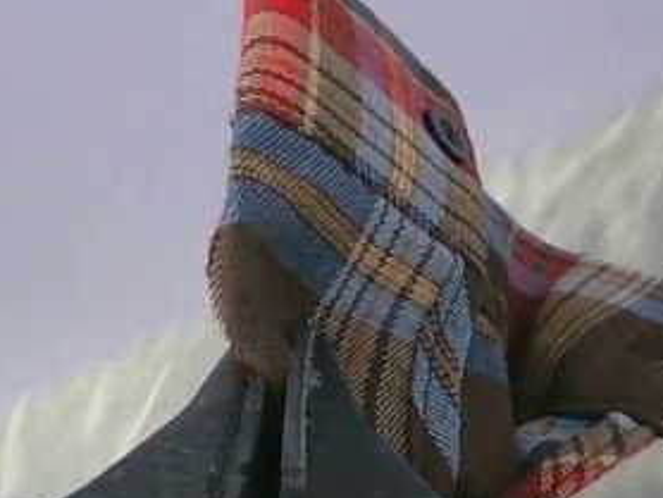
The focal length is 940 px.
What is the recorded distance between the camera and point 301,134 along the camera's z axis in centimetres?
13.7

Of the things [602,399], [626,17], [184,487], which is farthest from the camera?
[626,17]

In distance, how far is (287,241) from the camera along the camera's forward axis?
0.439 ft

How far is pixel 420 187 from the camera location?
15.9 cm

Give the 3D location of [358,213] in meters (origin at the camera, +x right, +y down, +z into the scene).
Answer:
(0.004, -0.006, 0.145)

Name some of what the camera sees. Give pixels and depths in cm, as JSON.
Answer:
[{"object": "shirt", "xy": [358, 232], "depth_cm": 14.5}]

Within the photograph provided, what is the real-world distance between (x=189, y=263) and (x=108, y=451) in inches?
4.66

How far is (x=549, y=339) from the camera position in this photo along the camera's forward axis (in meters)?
0.193

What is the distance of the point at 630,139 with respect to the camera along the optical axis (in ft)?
1.641

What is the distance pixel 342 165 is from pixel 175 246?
1.175ft

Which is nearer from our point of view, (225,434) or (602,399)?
(225,434)

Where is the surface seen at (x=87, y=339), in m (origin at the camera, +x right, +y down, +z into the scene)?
(-0.140, 0.052, 0.534)

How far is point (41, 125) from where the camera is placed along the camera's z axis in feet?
1.271

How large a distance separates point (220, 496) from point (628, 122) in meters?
0.462

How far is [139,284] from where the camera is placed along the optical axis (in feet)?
1.667

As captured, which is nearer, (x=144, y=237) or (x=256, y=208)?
(x=256, y=208)

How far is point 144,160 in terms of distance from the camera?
42.7 centimetres
